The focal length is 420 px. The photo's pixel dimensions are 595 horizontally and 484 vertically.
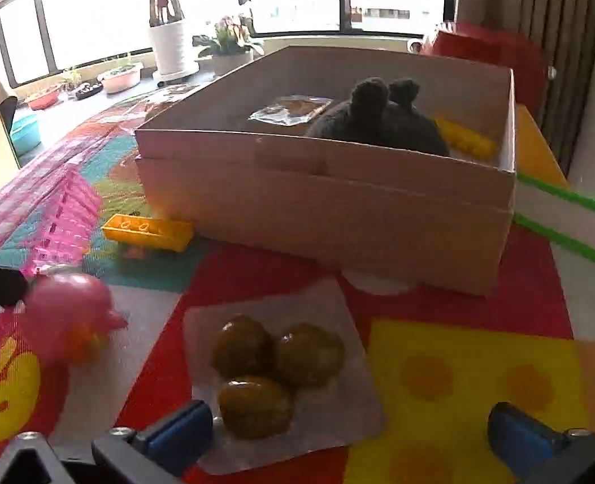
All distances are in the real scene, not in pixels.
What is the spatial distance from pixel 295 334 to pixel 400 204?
0.233ft

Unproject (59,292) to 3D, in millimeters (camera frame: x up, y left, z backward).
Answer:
(-18, 104, -162)

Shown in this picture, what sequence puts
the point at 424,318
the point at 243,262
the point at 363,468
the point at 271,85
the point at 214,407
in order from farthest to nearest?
the point at 271,85, the point at 243,262, the point at 424,318, the point at 214,407, the point at 363,468

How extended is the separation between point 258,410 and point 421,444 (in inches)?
2.35

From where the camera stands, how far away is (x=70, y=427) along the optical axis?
150mm

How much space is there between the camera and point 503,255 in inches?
8.23

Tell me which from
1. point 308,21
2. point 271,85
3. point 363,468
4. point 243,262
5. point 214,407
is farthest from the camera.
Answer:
point 308,21

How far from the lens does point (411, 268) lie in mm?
193

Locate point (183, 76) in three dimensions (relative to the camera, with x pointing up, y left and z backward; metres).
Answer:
(1.080, 0.745, -2.519)

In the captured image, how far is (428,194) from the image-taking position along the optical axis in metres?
0.17

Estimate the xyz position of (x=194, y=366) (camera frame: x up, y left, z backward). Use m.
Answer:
(-0.052, 0.045, -0.171)

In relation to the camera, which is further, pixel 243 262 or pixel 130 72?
pixel 130 72

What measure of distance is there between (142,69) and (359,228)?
3.14 meters

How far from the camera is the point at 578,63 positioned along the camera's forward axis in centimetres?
72.3

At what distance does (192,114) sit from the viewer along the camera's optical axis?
259mm

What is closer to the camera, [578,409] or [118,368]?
[578,409]

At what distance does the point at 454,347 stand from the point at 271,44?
275.2 cm

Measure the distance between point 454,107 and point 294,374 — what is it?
0.26 meters

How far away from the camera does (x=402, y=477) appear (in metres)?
0.12

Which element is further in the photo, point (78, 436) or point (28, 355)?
point (28, 355)

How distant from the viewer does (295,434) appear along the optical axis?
141 millimetres

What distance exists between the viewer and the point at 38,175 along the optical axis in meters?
0.36

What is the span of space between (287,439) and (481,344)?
9.1cm
